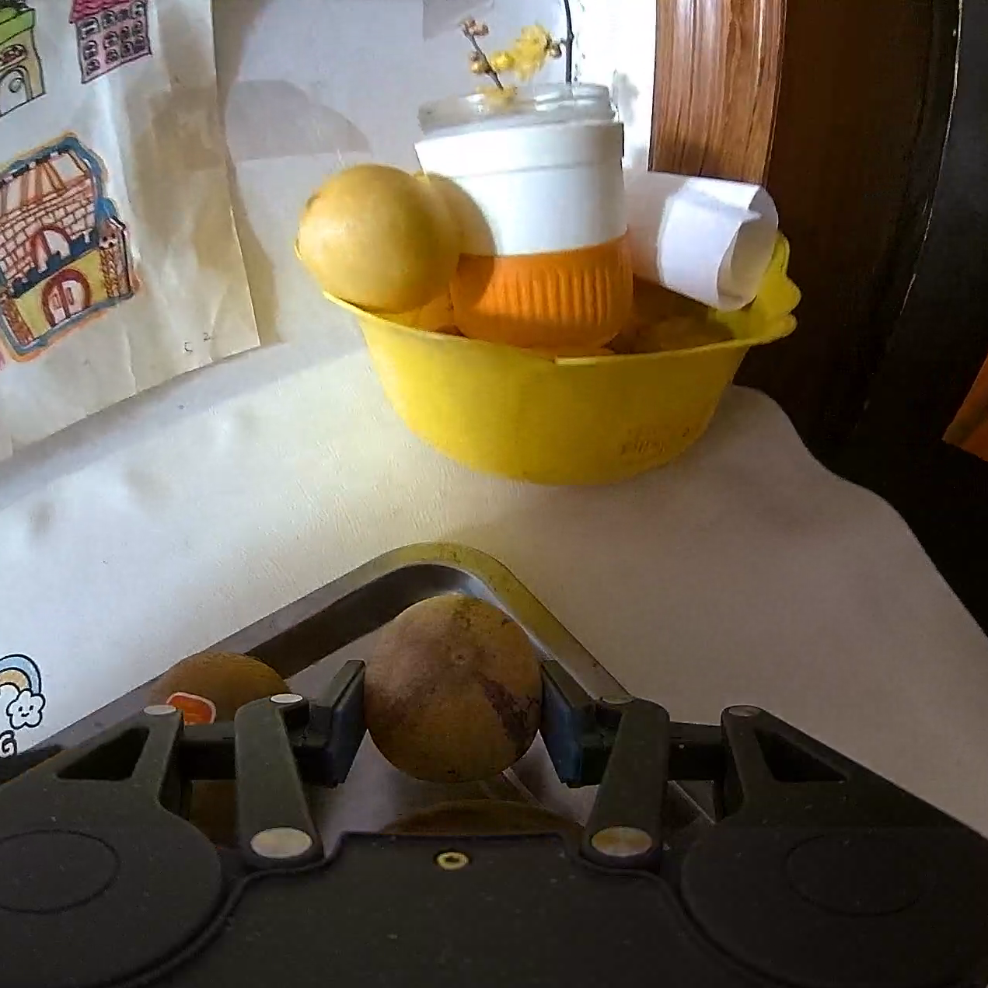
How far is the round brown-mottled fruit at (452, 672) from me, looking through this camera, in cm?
11.7 centimeters.
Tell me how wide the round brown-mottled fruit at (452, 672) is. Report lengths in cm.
3.8 centimeters.
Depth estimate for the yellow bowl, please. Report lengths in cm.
20.3 centimeters.
